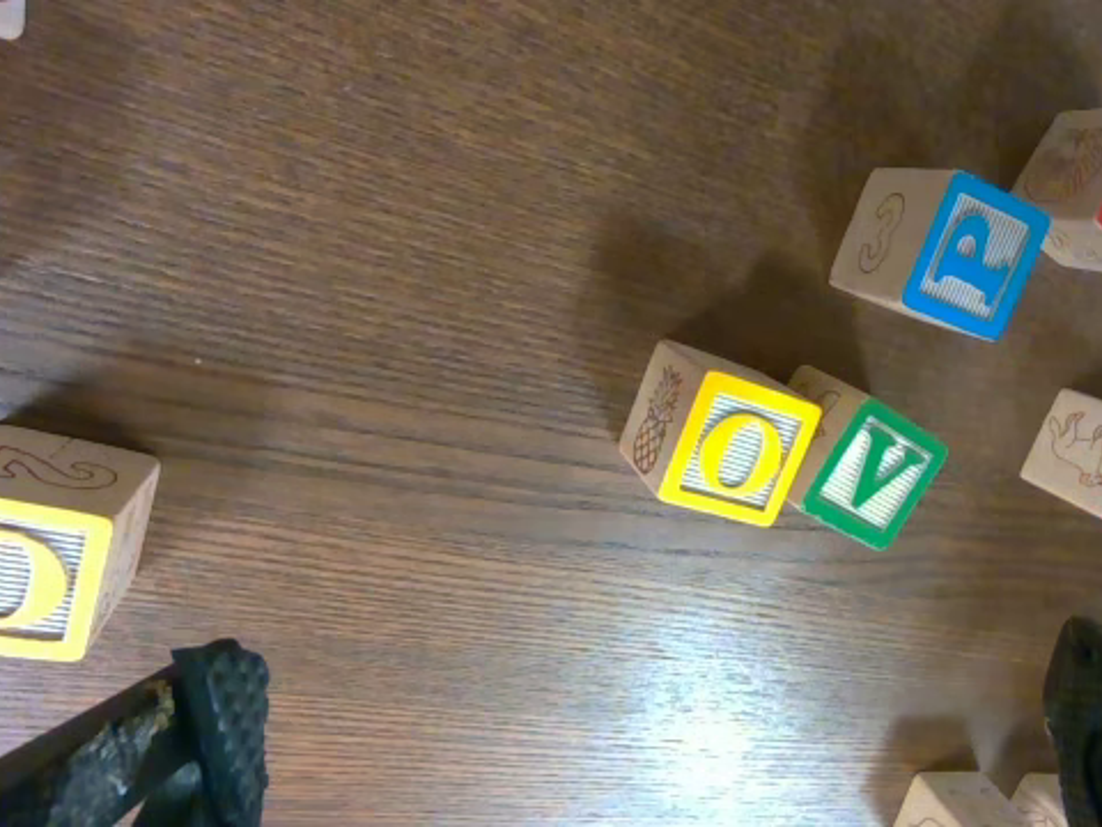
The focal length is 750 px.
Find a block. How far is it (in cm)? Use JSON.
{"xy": [21, 515], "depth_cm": 12.4}
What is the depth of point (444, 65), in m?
0.15
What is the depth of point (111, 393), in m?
0.15
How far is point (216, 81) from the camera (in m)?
0.14
